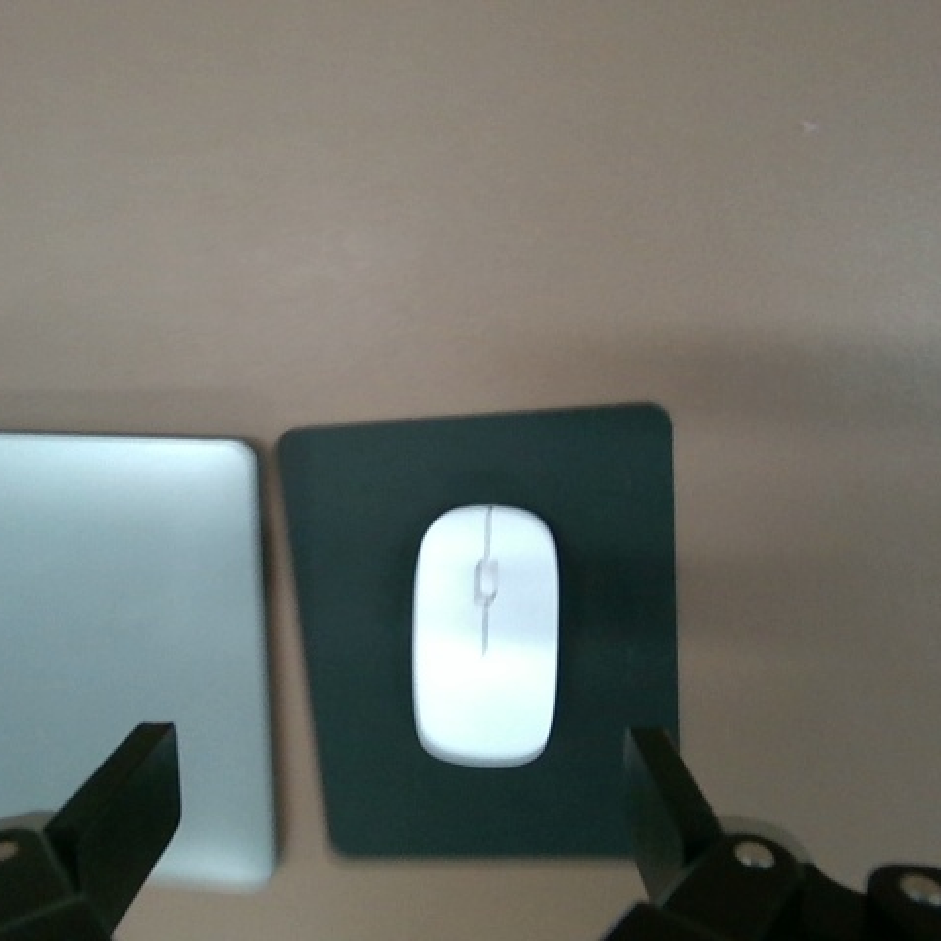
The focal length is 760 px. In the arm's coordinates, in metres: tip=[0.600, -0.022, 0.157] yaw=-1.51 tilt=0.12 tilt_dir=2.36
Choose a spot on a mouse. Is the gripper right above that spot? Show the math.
Mouse: pixel (483, 632)
Spot straight below the gripper: (456, 570)
Gap right in the image ≈ 0.010 m
Gap up in the image ≈ -0.027 m
Image right, in the arm's axes = (cos(yaw), sin(yaw)) = (cos(-1.51), sin(-1.51)) = (0.061, -0.998)
Image up, in the arm's axes = (-sin(yaw), cos(yaw)) = (0.998, 0.061)
Move = gap right × image right + gap up × image up = 0.010 × (0.061, -0.998) + (-0.027) × (0.998, 0.061) = (-0.026, -0.012) m
Target = tip + move = (0.600, -0.022) + (-0.026, -0.012) = (0.574, -0.034) m
Length of the move = √((-0.026)² + (-0.012)²) = 0.029 m
Lined up (within 0.02 m)? 0.029 ≥ 0.02, so no
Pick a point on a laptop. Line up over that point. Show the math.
Laptop: pixel (34, 628)
Spot straight below the gripper: (456, 570)
Gap right in the image ≈ -0.190 m
Gap up in the image ≈ -0.030 m
Image right, in the arm's axes = (cos(yaw), sin(yaw)) = (cos(-1.51), sin(-1.51)) = (0.061, -0.998)
Image up, in the arm's axes = (-sin(yaw), cos(yaw)) = (0.998, 0.061)
Move = gap right × image right + gap up × image up = -0.190 × (0.061, -0.998) + (-0.030) × (0.998, 0.061) = (-0.042, 0.188) m
Target = tip + move = (0.600, -0.022) + (-0.042, 0.188) = (0.558, 0.166) m
Length of the move = √((-0.042)² + 0.188²) = 0.193 m
Lined up to begin with (within 0.02 m)? 0.193 ≥ 0.02, so no
